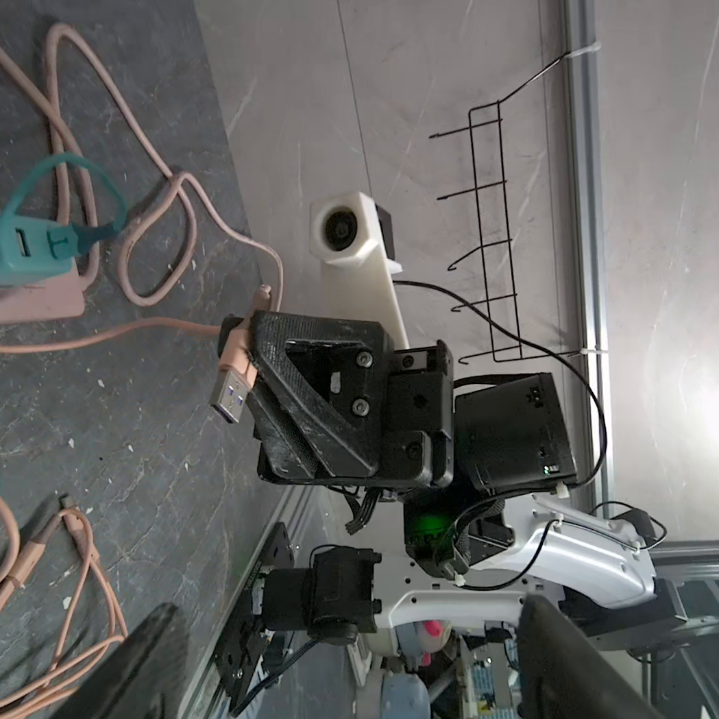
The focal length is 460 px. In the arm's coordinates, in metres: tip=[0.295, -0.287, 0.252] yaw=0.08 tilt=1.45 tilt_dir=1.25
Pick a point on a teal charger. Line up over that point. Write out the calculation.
Teal charger: pixel (15, 251)
Going straight down, the gripper lands: left of the picture
Gap right in the picture ≈ -0.019 m, ignoring height (the point only appears right of the landing spot because of the viewpoint)
Gap up in the picture ≈ 0.157 m
Picture right, in the arm's axes = (cos(yaw), sin(yaw)) = (cos(0.08), sin(0.08)) = (0.997, 0.080)
Picture up, in the arm's axes = (-sin(yaw), cos(yaw)) = (-0.080, 0.997)
Move = gap right × picture right + gap up × picture up = -0.019 × (0.997, 0.080) + 0.157 × (-0.080, 0.997) = (-0.032, 0.155) m
Goal = tip + move = (0.295, -0.287) + (-0.032, 0.155) = (0.263, -0.132) m
Distance to move = √((-0.032)² + 0.155²) = 0.158 m
Lined up to begin with (within 0.02 m)? 0.158 ≥ 0.02, so no
